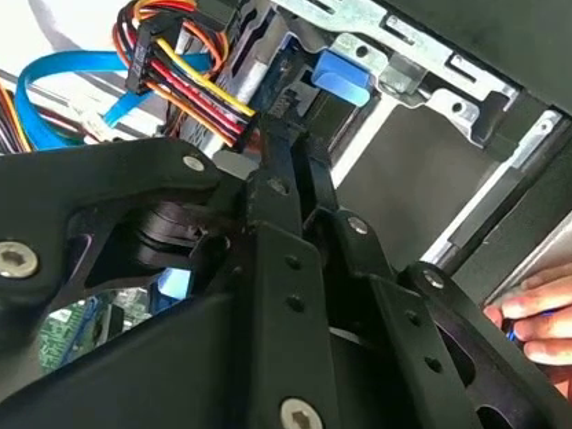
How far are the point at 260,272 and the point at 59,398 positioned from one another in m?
0.04

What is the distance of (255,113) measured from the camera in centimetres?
15.3

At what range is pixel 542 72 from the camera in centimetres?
14.8

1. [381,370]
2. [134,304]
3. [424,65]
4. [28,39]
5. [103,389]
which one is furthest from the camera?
[134,304]

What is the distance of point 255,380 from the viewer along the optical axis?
0.218 feet

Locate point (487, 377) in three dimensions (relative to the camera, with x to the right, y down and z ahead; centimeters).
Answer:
(3.7, 3.0, 10.5)

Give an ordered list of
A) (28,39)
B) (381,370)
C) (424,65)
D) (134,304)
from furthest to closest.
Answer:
(134,304) > (28,39) > (424,65) > (381,370)

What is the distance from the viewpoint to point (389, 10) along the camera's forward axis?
13.7cm

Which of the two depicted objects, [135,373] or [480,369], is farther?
[480,369]

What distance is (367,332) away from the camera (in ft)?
0.32

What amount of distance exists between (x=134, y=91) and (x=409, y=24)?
0.08 meters

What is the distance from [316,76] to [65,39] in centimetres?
19.7

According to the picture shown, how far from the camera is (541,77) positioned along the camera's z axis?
0.490 ft

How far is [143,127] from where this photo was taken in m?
0.32

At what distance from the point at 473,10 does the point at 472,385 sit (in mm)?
89

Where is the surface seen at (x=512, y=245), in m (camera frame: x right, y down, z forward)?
(0.072, 0.010, 0.181)

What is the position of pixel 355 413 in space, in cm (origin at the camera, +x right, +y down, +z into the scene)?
(1.0, 2.8, 8.0)

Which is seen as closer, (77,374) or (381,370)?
(77,374)

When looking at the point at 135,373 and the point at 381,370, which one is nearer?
the point at 135,373

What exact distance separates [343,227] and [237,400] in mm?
63

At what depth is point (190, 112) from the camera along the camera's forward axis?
0.16m

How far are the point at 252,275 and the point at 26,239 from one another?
33 millimetres

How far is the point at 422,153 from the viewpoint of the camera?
9.52 inches
